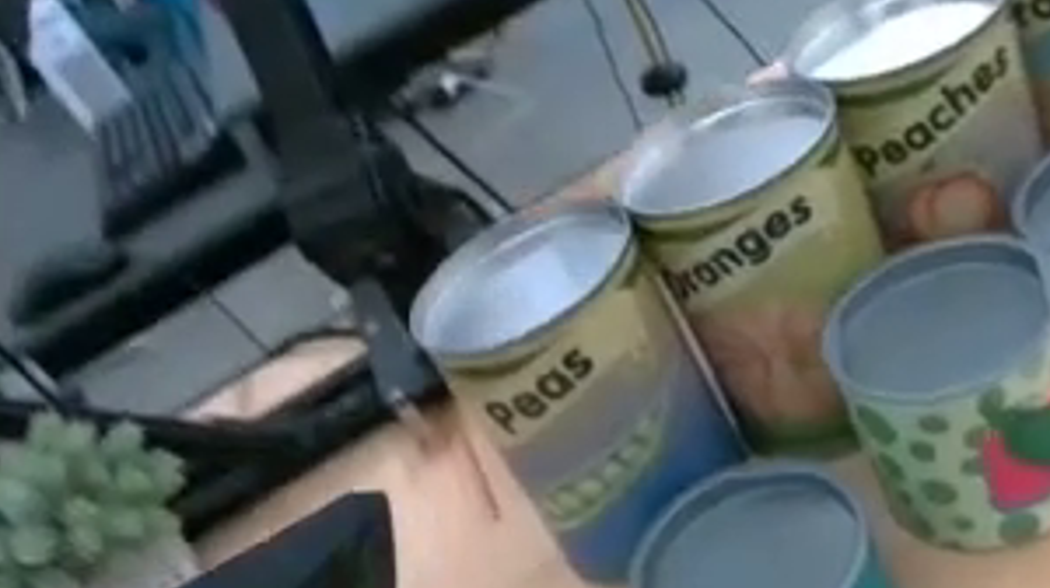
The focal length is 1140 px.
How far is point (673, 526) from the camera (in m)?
0.314
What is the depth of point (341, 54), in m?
1.054
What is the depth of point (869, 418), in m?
0.291
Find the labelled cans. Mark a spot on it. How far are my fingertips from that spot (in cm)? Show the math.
Where the fingertips would meet: pixel (761, 534), depth ~ 10.9 cm
Labelled cans: pixel (943, 334), depth ~ 29.1 cm
Ahead = object depth - fingertip depth = 29.1 - 10.9 = 18.2 cm
Right of the fingertips ~ 6.4 cm
Down from the fingertips ~ -2.0 cm
Total distance = sqrt(ahead**2 + right**2 + down**2) = sqrt(18.2**2 + 6.4**2 + (-2.0)**2) = 19.4 cm
